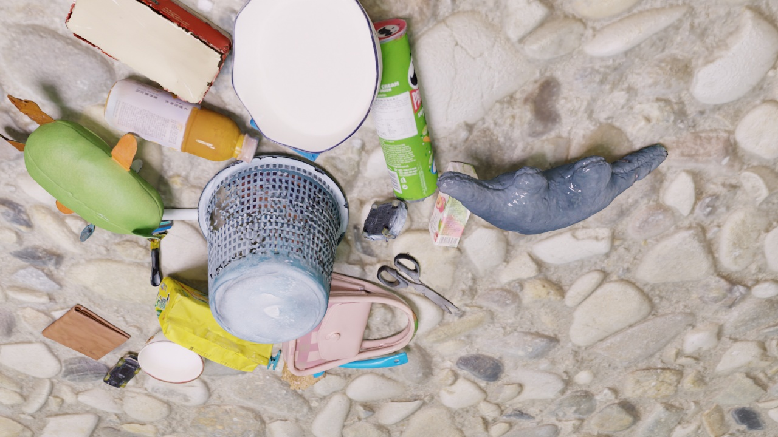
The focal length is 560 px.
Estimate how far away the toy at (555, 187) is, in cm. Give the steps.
Edge pixels: (438, 189), (666, 158)
Real size ≈ 32.4 cm
Size in pixels = sqrt((666 - 438)^2 + (189 - 158)^2) = 230 px
Depth = focal length * real size / size in pixels = 560 * 32.4 / 230 = 78.9 cm
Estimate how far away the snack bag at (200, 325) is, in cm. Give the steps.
Edge pixels: (155, 301), (269, 359)
Real size ≈ 19.8 cm
Size in pixels = sqrt((269 - 155)^2 + (359 - 301)^2) = 128 px
Depth = focal length * real size / size in pixels = 560 * 19.8 / 128 = 86.6 cm
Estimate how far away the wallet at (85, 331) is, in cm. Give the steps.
Edge pixels: (42, 331), (130, 337)
Real size ≈ 15.9 cm
Size in pixels = sqrt((130 - 42)^2 + (337 - 331)^2) = 88 px
Depth = focal length * real size / size in pixels = 560 * 15.9 / 88 = 101.2 cm
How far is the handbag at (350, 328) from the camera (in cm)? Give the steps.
Edge pixels: (282, 343), (408, 343)
Real size ≈ 22.0 cm
Size in pixels = 408 - 282 = 126 px
Depth = focal length * real size / size in pixels = 560 * 22.0 / 126 = 97.8 cm
